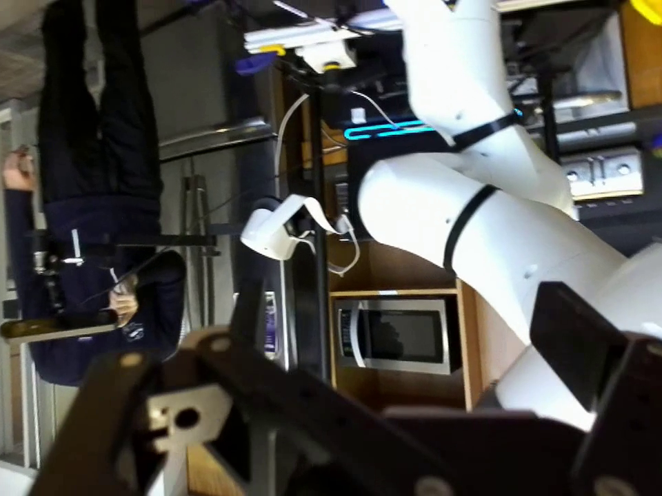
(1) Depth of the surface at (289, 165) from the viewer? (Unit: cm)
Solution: 234.9 cm.
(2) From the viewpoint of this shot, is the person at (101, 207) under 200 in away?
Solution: Yep.
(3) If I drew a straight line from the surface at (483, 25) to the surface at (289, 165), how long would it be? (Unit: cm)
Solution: 180.4 cm.
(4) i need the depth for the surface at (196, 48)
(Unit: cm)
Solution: 246.7 cm.
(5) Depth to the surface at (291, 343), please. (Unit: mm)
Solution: 2308 mm.
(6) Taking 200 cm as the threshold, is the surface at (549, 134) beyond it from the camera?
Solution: Nope.
